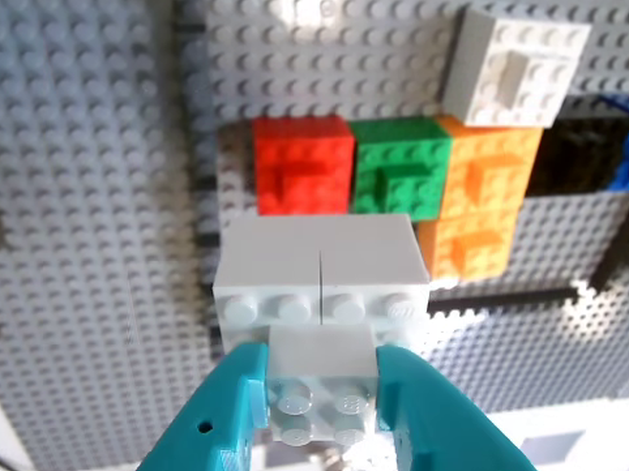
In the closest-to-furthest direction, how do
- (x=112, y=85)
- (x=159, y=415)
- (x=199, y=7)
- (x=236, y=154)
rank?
(x=199, y=7)
(x=112, y=85)
(x=236, y=154)
(x=159, y=415)

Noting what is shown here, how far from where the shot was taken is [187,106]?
0.482 feet

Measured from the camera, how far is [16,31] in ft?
0.446

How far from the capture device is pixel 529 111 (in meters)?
0.153

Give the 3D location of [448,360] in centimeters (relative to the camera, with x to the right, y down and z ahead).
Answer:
(7.4, 7.0, 27.5)

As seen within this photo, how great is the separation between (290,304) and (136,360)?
0.455 ft

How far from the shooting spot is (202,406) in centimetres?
9.4

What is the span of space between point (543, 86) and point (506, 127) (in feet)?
0.061

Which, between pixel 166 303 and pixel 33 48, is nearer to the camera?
pixel 33 48

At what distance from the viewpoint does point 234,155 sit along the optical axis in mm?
170

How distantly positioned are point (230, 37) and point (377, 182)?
6.2 cm

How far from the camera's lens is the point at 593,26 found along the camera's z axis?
0.176 m

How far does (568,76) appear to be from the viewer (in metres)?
0.145

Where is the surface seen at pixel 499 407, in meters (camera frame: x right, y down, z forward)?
(0.119, 0.112, 0.321)

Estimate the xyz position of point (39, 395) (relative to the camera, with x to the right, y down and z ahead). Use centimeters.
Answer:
(-13.4, 7.8, 22.7)

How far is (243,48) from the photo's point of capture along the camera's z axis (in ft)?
0.495

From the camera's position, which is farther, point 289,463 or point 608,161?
point 289,463

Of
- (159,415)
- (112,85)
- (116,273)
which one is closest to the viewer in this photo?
(112,85)

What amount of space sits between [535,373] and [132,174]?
0.261 metres

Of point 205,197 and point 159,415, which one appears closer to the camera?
point 205,197

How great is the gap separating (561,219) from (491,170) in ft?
0.277

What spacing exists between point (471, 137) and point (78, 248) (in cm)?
14.5

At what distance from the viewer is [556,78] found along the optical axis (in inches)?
5.71
